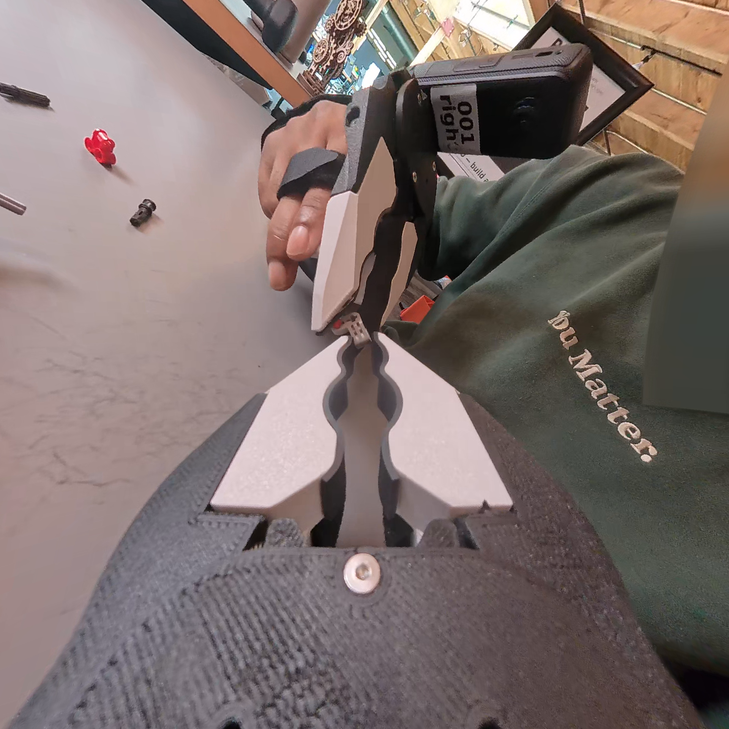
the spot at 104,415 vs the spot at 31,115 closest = The spot at 104,415
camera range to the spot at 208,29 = 0.431 m
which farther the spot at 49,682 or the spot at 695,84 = The spot at 695,84
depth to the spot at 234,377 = 0.173 m
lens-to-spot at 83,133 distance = 0.195 m
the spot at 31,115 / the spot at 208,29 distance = 0.420 m
